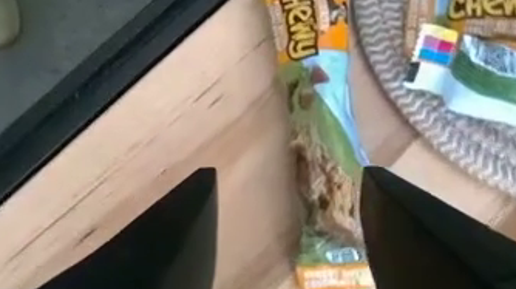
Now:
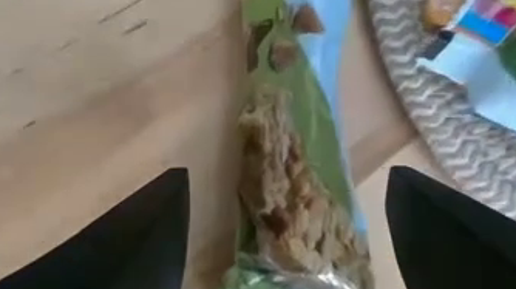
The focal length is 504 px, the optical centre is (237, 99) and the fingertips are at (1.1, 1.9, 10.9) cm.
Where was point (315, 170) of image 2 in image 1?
[340, 165]
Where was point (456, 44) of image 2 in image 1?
[423, 69]
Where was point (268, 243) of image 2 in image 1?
[319, 216]
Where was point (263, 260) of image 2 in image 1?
[319, 228]
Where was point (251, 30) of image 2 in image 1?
[287, 87]
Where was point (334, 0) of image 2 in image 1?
[334, 59]
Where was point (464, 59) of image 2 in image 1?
[433, 77]
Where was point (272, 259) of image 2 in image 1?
[325, 226]
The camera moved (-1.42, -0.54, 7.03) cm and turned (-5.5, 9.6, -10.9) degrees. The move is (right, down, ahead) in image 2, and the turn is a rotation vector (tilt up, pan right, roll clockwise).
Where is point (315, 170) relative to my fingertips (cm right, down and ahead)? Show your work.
Match in image 1: (340, 165)
Lens distortion: small
Without the rotation = (340, 165) rotated by (5.5, -9.6, 10.9) degrees = (245, 126)
Disparity in x = 245 - 315 = -70 px
Pixels from centre = 245 - 237 = 8 px
Depth = (focal length * move right - pixels from centre * move ahead) / disparity = (504 * (-1.42) - 8 * 7.03) / (-70) = (-715.68 - 56.24) / (-70) = -771.92 / (-70) = 11.0 cm
Right of the camera = (x - centre x) * depth / focal length = (315 - 237) * 11.0 / 504 = 1.7 cm
Down from the camera = (y - centre y) * depth / focal length = (170 - 99) * 11.0 / 504 = 1.5 cm
From the fingertips = (right, down, depth) - fingertips = (1.7, 1.5, 11.0) - (1.1, 1.9, 10.9) = (0.6, -0.4, 0.1) cm
Between the fingers? yes
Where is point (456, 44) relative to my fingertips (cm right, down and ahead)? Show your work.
Match in image 1: (423, 69)
Lens distortion: small
Without the rotation = (423, 69) rotated by (5.5, -9.6, 10.9) degrees = (340, 49)
Disparity in x = 340 - 456 = -116 px
Pixels from centre = 340 - 237 = 103 px
Depth = (focal length * move right - pixels from centre * move ahead) / disparity = (504 * (-1.42) - 103 * 7.03) / (-116) = (-715.68 - 724.09) / (-116) = -1439.77 / (-116) = 12.4 cm
Right of the camera = (x - centre x) * depth / focal length = (456 - 237) * 12.4 / 504 = 5.4 cm
Down from the camera = (y - centre y) * depth / focal length = (44 - 99) * 12.4 / 504 = -1.4 cm
From the fingertips = (right, down, depth) - fingertips = (5.4, -1.4, 12.4) - (1.1, 1.9, 10.9) = (4.3, -3.3, 1.5) cm
Between the fingers? no
